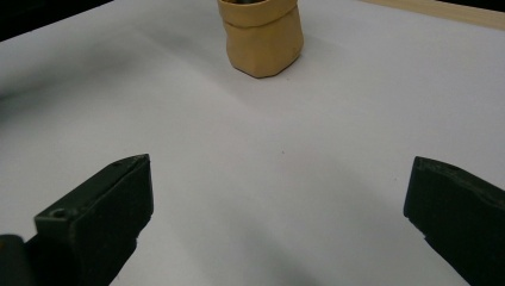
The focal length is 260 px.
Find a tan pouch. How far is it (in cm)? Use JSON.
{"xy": [262, 23], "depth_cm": 23.3}
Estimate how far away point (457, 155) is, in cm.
18.3
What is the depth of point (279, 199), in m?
0.183
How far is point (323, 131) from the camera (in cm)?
21.8
